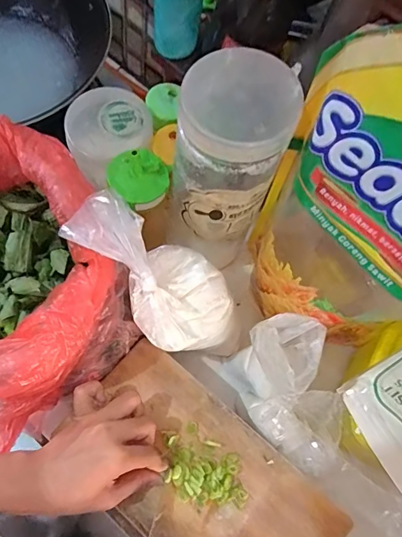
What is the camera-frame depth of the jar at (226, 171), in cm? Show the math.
Opposite edges: (261, 51), (175, 244)
True span across the view ≈ 18.7 cm
Span in the image = √((261 - 175)² + (244 - 51)²) = 211 px
Focal length ≈ 430 px
Distance = focal length × true span / span in the image = 430 × 18.7 / 211 = 38.1 cm
